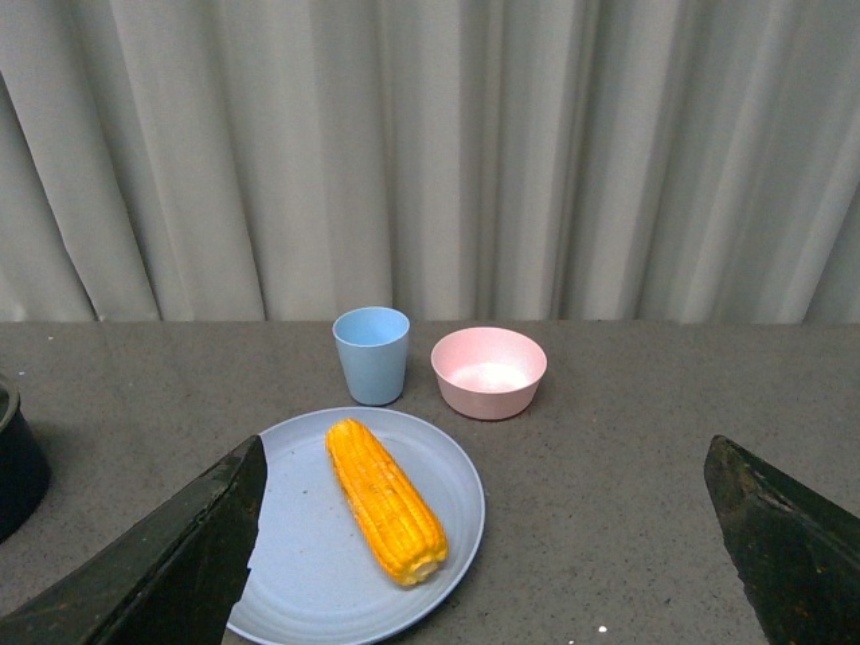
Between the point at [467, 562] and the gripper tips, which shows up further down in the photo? In the photo, the point at [467, 562] appears further down.
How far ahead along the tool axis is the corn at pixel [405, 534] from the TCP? About 17.0 centimeters, forward only.
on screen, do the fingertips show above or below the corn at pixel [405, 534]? In the image, the fingertips are above the corn at pixel [405, 534].
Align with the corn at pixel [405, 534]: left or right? It's left for the corn at pixel [405, 534].
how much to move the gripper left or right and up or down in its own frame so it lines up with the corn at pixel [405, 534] Go 2.6 centimeters left and 23.4 centimeters down.
